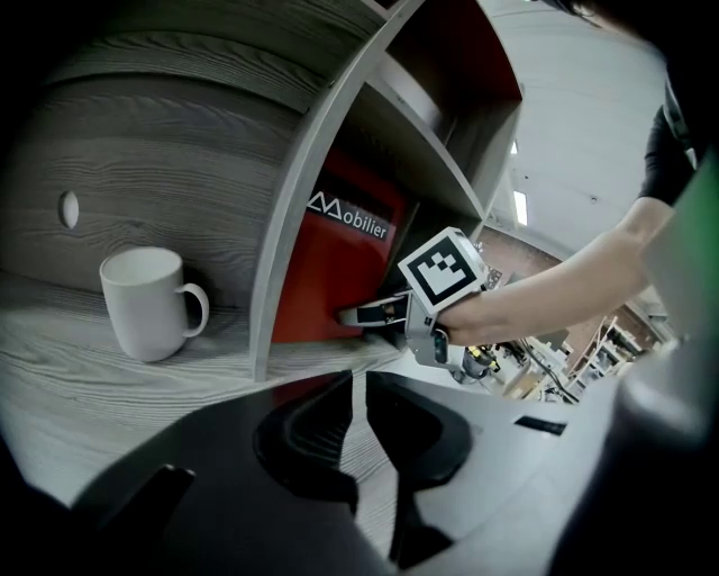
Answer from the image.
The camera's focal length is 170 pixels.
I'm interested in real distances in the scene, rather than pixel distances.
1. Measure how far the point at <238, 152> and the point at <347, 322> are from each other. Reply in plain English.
The point at <238, 152> and the point at <347, 322> are 25 centimeters apart.
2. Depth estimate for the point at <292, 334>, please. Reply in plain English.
The point at <292, 334> has a depth from the camera of 22 centimeters.
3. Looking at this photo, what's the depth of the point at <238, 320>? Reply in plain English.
The z-distance from the camera to the point at <238, 320> is 22 centimeters.
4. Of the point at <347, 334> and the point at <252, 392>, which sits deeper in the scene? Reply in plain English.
Looking at the point at <347, 334> and the point at <252, 392>, the one further back is the point at <347, 334>.
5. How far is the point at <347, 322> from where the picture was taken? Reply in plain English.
The distance between the camera and the point at <347, 322> comes out to 23 centimeters.
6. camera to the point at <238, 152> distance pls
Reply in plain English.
The range from the camera to the point at <238, 152> is 14 centimeters.
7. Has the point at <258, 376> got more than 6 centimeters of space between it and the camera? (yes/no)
Yes.
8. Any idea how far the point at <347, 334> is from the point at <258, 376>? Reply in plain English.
A straight line from the point at <347, 334> to the point at <258, 376> would be 16 centimeters long.
